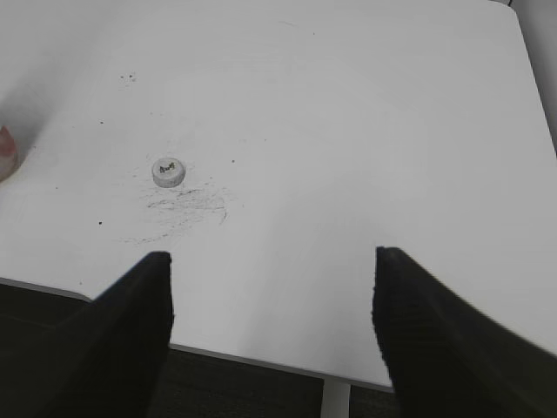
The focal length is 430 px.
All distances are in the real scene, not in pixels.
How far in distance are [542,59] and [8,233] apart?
684 mm

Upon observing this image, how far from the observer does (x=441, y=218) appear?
427 mm

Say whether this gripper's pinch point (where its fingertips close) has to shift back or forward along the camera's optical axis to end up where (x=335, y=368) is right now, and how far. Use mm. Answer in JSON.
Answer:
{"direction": "forward", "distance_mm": 217}

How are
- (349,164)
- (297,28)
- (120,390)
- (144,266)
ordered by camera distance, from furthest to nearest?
(297,28), (349,164), (144,266), (120,390)

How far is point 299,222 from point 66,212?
0.22 meters

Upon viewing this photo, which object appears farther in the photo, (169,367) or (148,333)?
(169,367)

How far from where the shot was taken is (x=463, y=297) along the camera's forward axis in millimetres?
381

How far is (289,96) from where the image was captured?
1.671ft

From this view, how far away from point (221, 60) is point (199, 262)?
27.7 cm

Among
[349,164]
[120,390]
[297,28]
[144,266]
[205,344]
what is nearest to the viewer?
[120,390]

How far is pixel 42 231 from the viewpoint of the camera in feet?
1.25

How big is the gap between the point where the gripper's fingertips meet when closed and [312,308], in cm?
25.5

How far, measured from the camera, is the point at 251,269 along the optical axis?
37.9 cm

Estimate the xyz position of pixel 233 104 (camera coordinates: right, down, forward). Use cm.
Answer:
(-5.4, -10.3, 49.5)

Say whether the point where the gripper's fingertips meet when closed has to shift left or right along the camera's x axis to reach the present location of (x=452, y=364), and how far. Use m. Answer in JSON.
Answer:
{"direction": "right", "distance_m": 0.031}

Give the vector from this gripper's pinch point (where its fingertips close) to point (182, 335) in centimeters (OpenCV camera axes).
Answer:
(-7.7, 8.8, 22.1)

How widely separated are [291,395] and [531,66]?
1.02 meters

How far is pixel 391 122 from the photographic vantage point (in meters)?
0.50

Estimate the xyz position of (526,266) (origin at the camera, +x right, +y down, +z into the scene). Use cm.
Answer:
(23.0, 6.9, 40.4)

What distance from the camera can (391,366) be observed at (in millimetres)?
108

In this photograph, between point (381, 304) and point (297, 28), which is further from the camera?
point (297, 28)

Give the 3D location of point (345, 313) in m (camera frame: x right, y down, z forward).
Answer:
(0.055, 0.103, 0.363)

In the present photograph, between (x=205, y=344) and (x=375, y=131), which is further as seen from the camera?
(x=375, y=131)

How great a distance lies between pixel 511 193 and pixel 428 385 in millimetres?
426

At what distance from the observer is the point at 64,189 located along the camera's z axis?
0.41 metres

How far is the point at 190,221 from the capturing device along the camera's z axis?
0.40 meters

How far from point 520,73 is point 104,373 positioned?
0.64m
